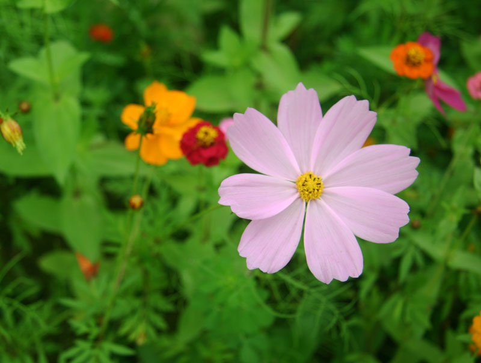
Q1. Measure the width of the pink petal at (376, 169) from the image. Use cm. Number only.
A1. 1.7

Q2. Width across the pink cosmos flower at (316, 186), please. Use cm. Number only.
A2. 7.5

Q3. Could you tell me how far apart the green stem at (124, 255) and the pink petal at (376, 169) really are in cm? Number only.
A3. 13.8

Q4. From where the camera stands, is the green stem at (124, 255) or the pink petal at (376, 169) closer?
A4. pink petal

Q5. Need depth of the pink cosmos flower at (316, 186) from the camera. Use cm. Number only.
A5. 25.7

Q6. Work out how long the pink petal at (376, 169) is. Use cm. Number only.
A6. 3.6

